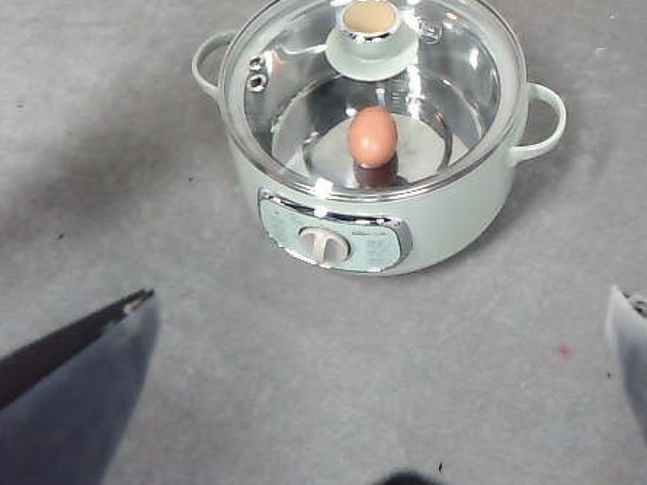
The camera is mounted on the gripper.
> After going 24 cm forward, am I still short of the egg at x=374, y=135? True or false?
True
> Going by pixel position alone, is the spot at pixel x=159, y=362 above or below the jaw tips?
Below
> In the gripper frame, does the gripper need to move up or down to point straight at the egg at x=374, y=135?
Down
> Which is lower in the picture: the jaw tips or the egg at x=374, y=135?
The jaw tips
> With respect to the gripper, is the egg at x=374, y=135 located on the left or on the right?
Left
